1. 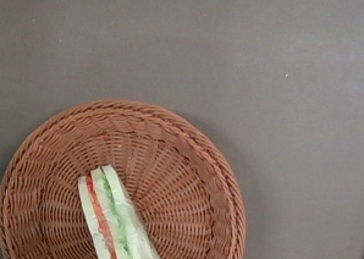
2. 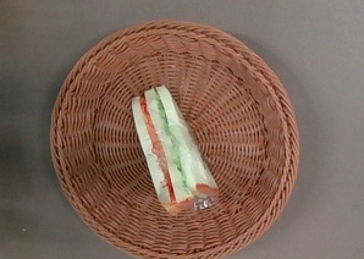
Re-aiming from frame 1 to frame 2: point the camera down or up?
down
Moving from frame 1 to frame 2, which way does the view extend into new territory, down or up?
down
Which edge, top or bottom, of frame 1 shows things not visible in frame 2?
top
